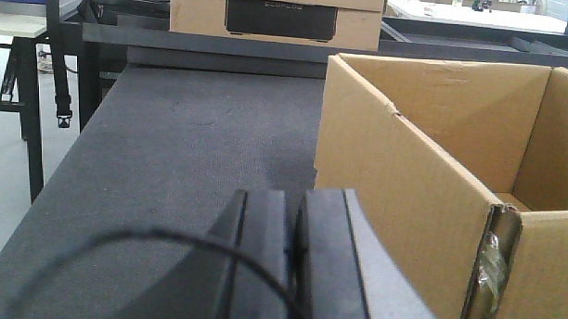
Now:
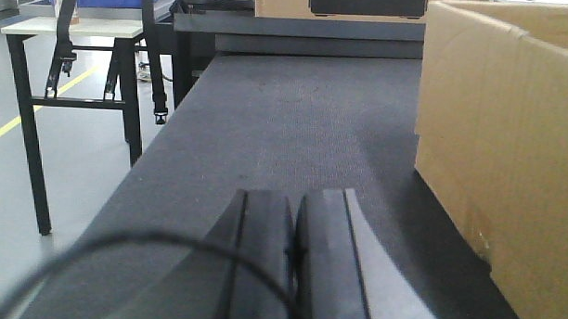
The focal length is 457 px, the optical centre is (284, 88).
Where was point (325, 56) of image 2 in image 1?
[238, 72]
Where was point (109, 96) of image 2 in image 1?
[7, 98]
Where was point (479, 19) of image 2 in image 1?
[365, 88]
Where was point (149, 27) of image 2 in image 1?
[54, 26]
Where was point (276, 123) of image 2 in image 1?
[187, 149]
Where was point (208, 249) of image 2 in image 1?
on the gripper
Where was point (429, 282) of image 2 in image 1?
hidden
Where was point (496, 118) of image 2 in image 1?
[373, 175]
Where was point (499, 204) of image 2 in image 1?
hidden
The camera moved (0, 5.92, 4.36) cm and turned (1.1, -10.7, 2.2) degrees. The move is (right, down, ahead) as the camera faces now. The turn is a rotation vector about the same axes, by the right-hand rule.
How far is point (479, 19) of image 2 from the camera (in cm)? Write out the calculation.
Match in image 1: (365, 88)
Lens distortion: small
Without the rotation = (365, 88) rotated by (-1.1, 10.7, -2.2) degrees = (457, 92)
Parallax in y = 92 − 19 = 73 px
Pixels from centre = 92 − 88 = 4 px
Depth = (focal length × move down − pixels from centre × move ahead) / parallax = (457 × 5.92 − 4 × 4.36) / 73 = (2705.44 − 17.44) / 73 = 2688 / 73 = 36.8 cm
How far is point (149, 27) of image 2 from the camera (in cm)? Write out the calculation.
Match in image 1: (54, 26)
Lens distortion: small
Without the rotation = (54, 26) rotated by (-1.1, 10.7, -2.2) degrees = (151, 46)
Parallax in y = 46 − 27 = 19 px
Pixels from centre = 46 − 88 = -42 px
Depth = (focal length × move down − pixels from centre × move ahead) / parallax = (457 × 5.92 − (-42) × 4.36) / 19 = (2705.44 − (-183.12)) / 19 = 2888.56 / 19 = 152.0 cm
